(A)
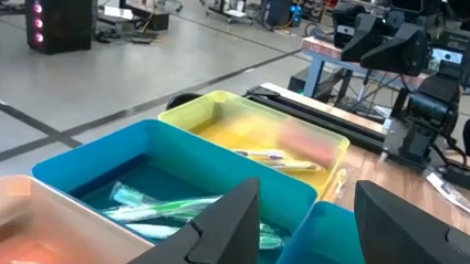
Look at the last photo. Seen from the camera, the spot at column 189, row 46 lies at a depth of 4.444 m.
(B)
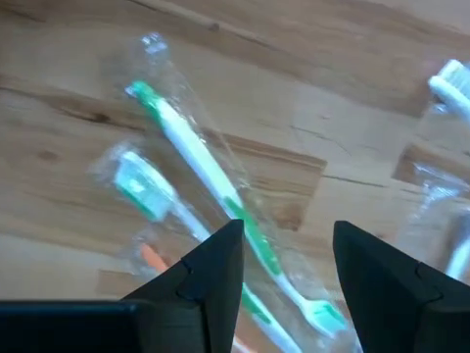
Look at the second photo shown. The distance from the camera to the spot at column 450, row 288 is 0.056 m.
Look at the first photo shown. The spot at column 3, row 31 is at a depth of 3.587 m.
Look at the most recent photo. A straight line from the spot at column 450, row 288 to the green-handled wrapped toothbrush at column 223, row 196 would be 0.106 m long.
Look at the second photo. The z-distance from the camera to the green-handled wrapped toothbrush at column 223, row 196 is 0.152 m.
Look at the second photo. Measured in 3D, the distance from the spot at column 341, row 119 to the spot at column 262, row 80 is 0.042 m.
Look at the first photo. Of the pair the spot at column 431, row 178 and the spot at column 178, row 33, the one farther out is the spot at column 178, row 33.
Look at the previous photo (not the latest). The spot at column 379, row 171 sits 0.638 m from the camera.
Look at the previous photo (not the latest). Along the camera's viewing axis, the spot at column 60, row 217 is 0.357 m out.
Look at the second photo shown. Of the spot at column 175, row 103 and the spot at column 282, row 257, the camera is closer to the spot at column 175, row 103.
